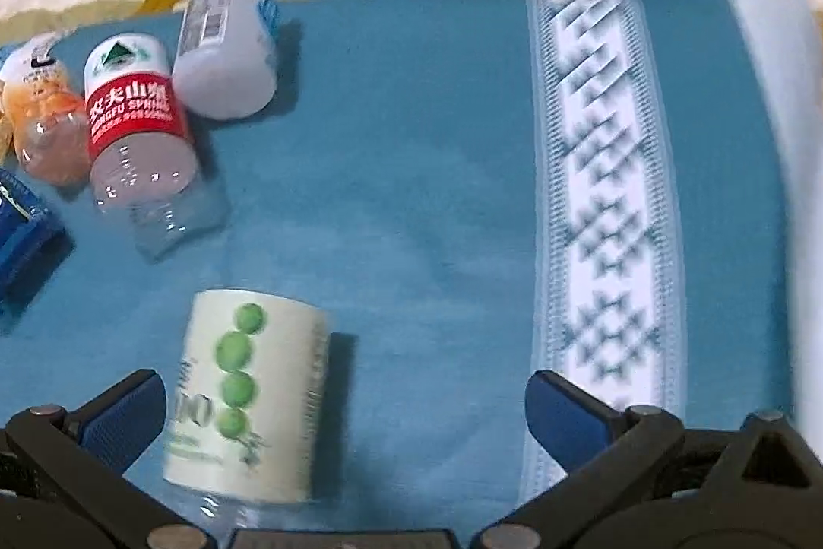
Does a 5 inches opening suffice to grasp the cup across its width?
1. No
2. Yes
2. Yes
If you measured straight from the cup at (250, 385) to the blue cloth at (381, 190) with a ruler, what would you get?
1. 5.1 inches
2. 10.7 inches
1. 5.1 inches
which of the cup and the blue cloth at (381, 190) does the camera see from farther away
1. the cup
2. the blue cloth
2. the blue cloth
